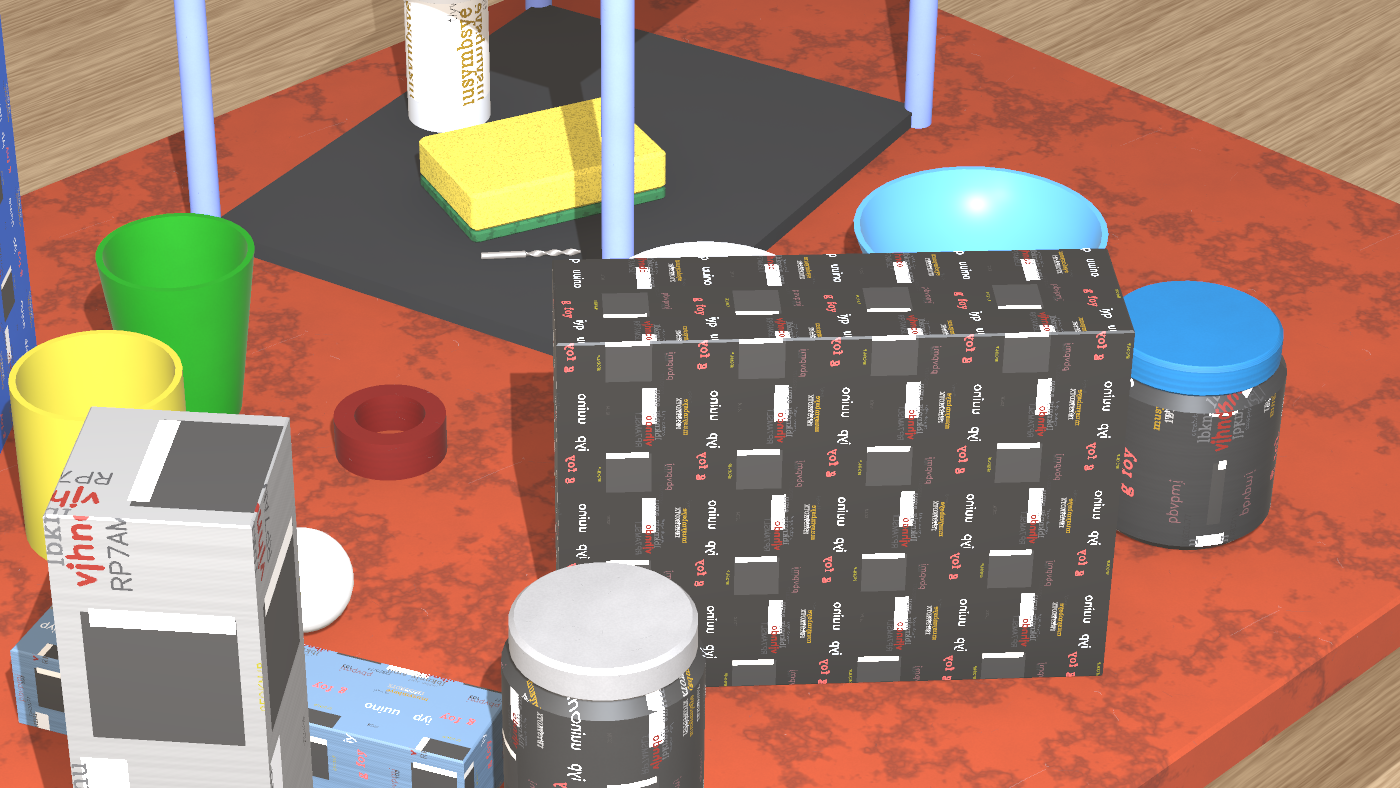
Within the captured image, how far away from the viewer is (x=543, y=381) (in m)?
1.566

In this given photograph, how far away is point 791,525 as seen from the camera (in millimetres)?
1328

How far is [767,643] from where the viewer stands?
1.359 m

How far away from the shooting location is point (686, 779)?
124.0 centimetres

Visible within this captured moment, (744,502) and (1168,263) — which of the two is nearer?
(744,502)

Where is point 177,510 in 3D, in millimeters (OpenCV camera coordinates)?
(-175, 39, 1120)

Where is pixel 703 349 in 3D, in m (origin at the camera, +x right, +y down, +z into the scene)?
(0.001, -0.017, 1.282)

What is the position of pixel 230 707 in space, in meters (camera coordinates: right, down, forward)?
(-0.162, 0.108, 1.154)

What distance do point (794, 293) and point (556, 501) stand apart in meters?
0.134

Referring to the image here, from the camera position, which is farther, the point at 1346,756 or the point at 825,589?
the point at 1346,756

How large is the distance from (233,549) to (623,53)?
425mm

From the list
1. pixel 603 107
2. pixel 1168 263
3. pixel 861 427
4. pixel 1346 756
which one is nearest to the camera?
pixel 861 427

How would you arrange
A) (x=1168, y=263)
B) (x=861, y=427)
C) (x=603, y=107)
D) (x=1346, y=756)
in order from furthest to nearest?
1. (x=1346, y=756)
2. (x=1168, y=263)
3. (x=603, y=107)
4. (x=861, y=427)

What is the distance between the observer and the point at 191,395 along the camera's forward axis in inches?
59.40

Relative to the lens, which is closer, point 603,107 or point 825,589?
point 825,589

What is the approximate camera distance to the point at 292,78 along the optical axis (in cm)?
365.3

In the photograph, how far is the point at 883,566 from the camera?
1342mm

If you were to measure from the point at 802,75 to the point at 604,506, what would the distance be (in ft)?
1.807

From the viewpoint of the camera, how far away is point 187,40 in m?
1.605

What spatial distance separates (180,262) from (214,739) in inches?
16.59

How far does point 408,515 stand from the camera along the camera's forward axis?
147.2cm

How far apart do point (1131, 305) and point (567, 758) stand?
0.370 meters

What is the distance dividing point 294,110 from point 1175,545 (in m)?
0.587
